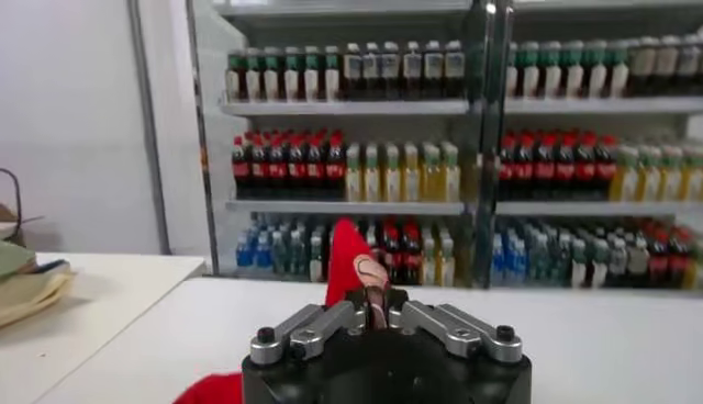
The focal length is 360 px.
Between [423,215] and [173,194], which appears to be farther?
[173,194]

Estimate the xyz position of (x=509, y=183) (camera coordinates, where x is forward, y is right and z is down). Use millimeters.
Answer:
(1304, 568, -86)

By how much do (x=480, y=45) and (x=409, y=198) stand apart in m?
0.547

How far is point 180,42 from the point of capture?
72.99 inches

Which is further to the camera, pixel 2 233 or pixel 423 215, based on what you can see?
pixel 423 215

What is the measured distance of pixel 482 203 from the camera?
119.6 centimetres

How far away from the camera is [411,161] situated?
1304 millimetres

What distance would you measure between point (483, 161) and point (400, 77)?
0.415 meters

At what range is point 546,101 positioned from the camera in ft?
3.961

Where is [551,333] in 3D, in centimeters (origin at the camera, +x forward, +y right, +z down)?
(44.5, 24.8, 15.5)

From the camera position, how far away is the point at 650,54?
1.180 meters

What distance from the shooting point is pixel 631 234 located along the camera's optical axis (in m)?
1.365

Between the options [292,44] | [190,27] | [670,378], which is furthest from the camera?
[292,44]

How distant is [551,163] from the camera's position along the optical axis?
126.9 cm

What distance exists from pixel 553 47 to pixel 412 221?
784mm

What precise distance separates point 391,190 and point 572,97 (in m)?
0.700

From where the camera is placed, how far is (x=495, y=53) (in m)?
1.080
